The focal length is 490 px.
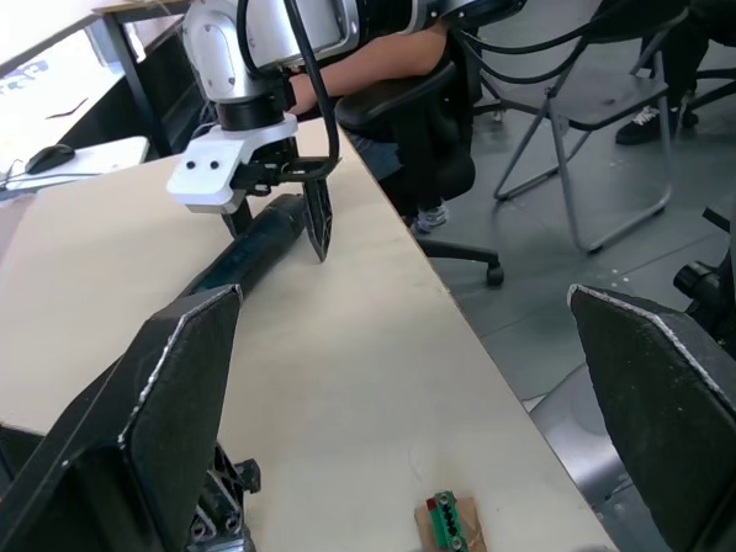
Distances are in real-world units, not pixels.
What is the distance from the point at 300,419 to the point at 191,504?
0.235 meters

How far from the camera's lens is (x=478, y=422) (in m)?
0.282

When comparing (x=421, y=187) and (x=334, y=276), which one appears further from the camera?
(x=421, y=187)

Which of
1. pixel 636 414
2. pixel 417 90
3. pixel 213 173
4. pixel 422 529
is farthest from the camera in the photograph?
pixel 417 90

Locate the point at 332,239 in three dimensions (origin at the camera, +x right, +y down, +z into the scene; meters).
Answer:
(-0.033, -0.033, 0.435)

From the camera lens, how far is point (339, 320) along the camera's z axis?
36.0cm

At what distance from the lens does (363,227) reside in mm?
442

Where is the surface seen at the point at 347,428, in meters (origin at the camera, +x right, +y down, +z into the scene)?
(-0.013, 0.092, 0.292)

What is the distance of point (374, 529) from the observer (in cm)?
24.6

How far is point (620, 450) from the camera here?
0.273 feet

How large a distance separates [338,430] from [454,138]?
28.67 inches

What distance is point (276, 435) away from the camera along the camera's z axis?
0.966 feet

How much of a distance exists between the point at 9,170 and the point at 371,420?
3.271ft

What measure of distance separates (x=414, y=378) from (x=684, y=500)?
0.247 m

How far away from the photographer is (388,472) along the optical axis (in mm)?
267

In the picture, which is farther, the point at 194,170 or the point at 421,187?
the point at 421,187

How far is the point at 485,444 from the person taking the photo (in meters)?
0.271

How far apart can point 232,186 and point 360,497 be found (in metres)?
0.218

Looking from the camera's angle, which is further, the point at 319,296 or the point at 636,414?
the point at 319,296

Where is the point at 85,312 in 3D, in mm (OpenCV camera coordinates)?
(-232, 30, 392)

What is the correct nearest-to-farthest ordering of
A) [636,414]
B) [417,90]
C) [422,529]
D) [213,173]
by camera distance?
[636,414]
[422,529]
[213,173]
[417,90]

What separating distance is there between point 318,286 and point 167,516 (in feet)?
1.071

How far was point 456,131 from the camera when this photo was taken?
902 mm
